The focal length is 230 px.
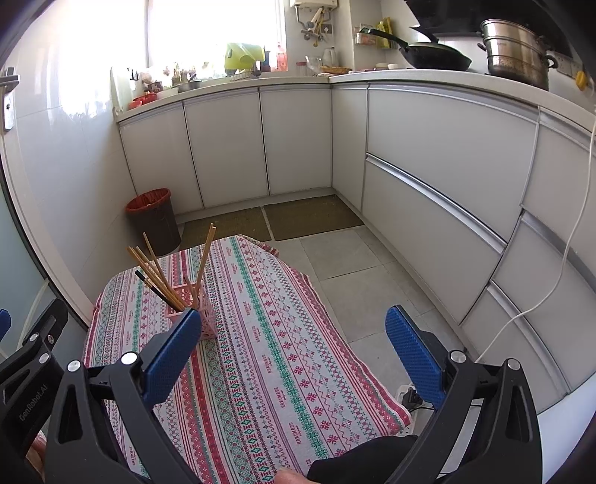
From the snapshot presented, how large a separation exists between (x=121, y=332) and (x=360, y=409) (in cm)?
55.6

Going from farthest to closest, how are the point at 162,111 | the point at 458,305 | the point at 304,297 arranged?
the point at 162,111 → the point at 458,305 → the point at 304,297

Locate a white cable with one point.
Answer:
[564, 267]

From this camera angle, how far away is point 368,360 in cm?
61.6

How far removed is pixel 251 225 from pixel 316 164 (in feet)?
1.756

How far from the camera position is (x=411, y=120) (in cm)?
60.3

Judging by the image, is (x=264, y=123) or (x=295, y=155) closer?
(x=264, y=123)

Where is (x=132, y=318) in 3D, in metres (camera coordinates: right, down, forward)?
(-0.412, 0.184, 0.460)

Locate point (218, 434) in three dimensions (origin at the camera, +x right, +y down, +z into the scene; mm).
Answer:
(-124, 309, 267)

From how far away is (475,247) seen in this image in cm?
48.0

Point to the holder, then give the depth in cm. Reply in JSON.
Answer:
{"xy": [207, 324], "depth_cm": 39.7}

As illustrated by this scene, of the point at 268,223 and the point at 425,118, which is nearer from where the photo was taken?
the point at 425,118

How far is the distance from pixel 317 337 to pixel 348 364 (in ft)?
0.270

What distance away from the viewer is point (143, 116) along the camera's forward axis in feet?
2.886

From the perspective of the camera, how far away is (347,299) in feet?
2.704

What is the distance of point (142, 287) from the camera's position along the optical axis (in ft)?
1.786

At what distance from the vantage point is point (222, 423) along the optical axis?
11.23 inches

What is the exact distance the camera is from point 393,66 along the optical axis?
974 mm

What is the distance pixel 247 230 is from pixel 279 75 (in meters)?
1.212
